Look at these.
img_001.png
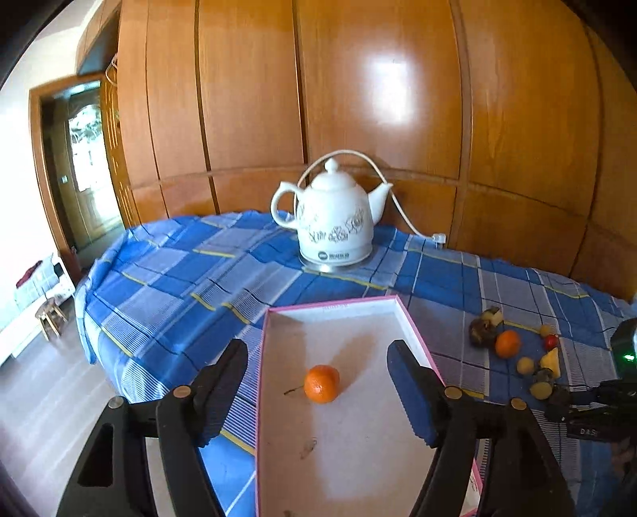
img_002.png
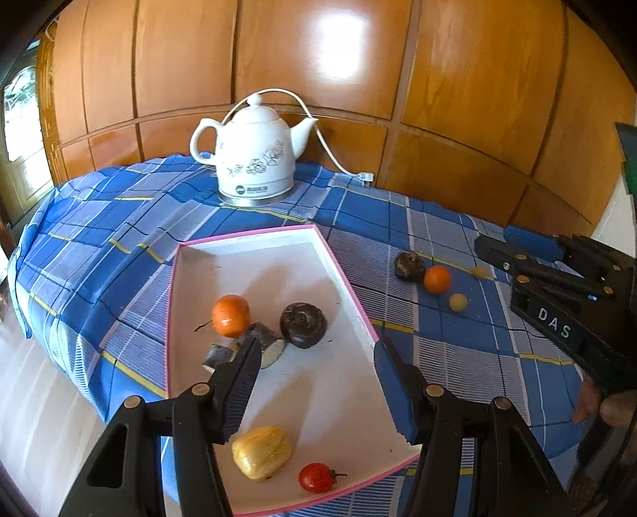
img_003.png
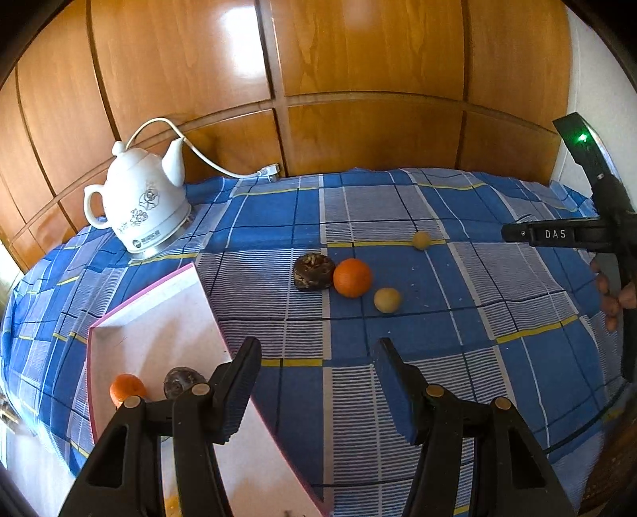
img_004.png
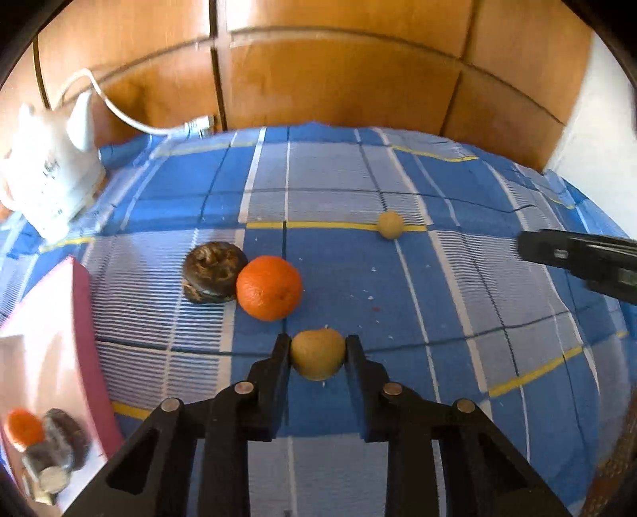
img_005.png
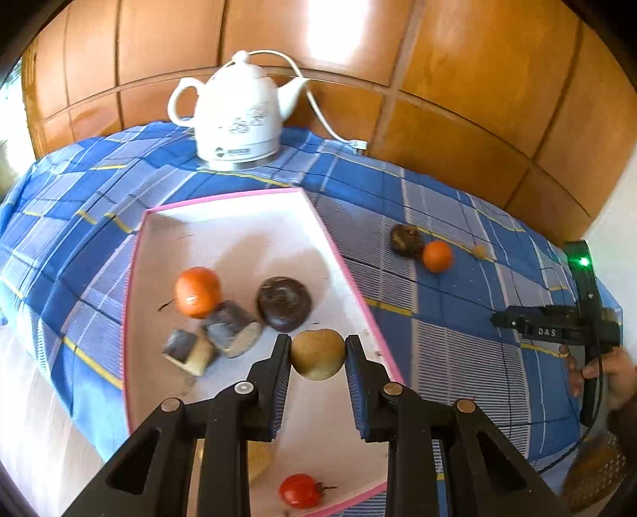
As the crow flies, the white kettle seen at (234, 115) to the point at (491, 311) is 44.5 centimeters.
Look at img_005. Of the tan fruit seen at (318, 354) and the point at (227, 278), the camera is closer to the tan fruit seen at (318, 354).
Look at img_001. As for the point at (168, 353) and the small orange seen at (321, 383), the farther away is the point at (168, 353).
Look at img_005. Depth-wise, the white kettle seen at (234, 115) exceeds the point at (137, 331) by 12.3 centimeters.
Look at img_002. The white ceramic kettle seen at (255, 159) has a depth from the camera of 35.6 centimeters.
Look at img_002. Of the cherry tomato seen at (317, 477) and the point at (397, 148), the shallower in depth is the cherry tomato seen at (317, 477).
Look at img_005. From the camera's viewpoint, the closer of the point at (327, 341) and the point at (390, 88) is the point at (327, 341).
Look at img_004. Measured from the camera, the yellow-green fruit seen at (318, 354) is 10.4 centimeters away.
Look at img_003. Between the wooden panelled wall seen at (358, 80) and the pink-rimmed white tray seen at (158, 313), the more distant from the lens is the wooden panelled wall.
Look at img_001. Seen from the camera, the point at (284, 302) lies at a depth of 39.1 centimeters.
